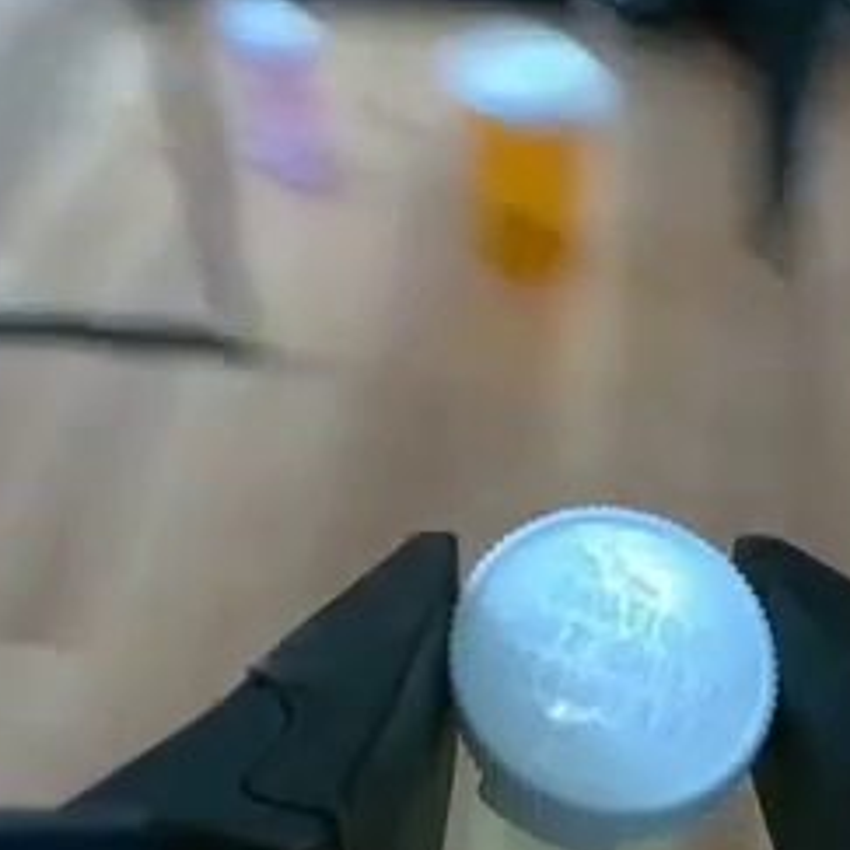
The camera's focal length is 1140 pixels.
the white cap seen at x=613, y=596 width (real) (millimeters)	26
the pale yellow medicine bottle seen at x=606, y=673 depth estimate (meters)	0.09
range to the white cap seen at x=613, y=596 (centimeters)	9
